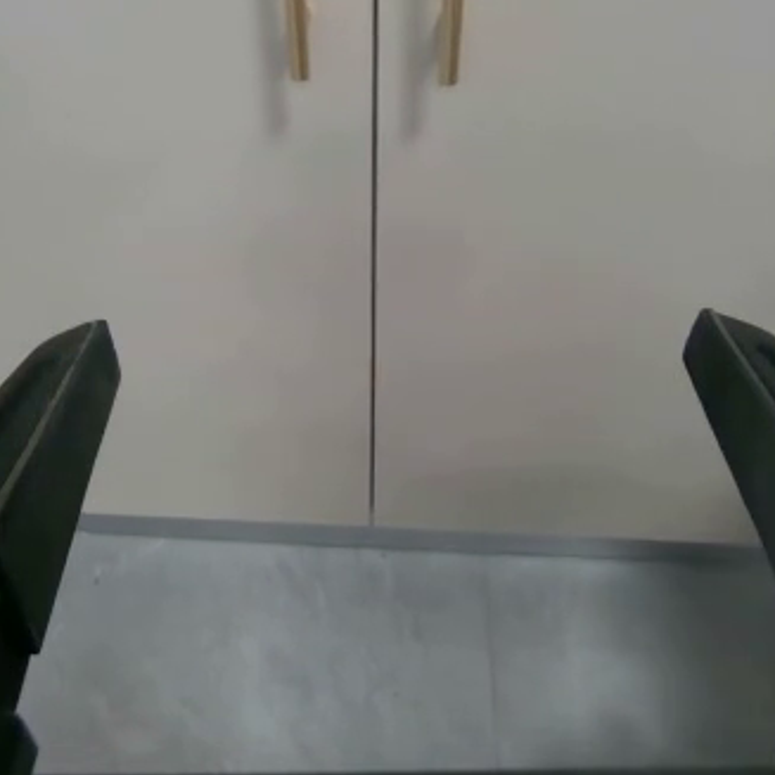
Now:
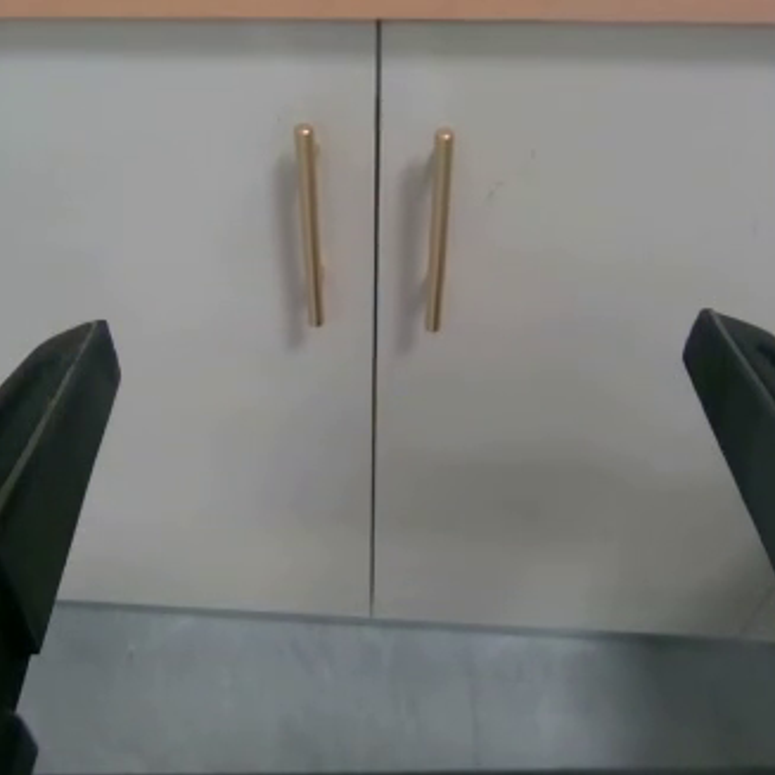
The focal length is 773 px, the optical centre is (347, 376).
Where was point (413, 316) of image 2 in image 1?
[422, 82]
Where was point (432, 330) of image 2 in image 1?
[448, 85]
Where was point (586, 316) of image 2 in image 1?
[639, 77]
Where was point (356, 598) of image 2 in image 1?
[353, 507]
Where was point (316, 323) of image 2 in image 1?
[300, 77]
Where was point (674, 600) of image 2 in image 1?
[724, 499]
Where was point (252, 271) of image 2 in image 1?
[220, 13]
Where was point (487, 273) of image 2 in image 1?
[516, 10]
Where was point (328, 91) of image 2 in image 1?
out of view
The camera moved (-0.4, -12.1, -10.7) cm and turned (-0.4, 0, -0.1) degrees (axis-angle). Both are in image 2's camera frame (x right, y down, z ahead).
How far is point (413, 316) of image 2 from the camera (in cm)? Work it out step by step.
In image 1: (422, 82)
Lens distortion: small
With the camera's turn undone = (422, 82) rotated by (0.4, 0, 0.1) degrees = (423, 76)
Disparity in y = 76 - 316 = -240 px
Pixels from centre = 76 - 376 = -300 px
Depth = (focal length * move down - pixels from centre * move ahead) / disparity = (773 * (-12.1) - (-300) * (-10.7)) / (-240) = (-9353.3 - 3210) / (-240) = -12563.3 / (-240) = 52.3 cm
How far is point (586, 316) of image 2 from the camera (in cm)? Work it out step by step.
In image 1: (639, 77)
Lens distortion: small
With the camera's turn undone = (639, 77) rotated by (0.4, 0, 0.1) degrees = (640, 71)
Disparity in y = 71 - 316 = -245 px
Pixels from centre = 71 - 376 = -305 px
Depth = (focal length * move down - pixels from centre * move ahead) / disparity = (773 * (-12.1) - (-305) * (-10.7)) / (-245) = (-9353.3 - 3263.5) / (-245) = -12616.8 / (-245) = 51.5 cm
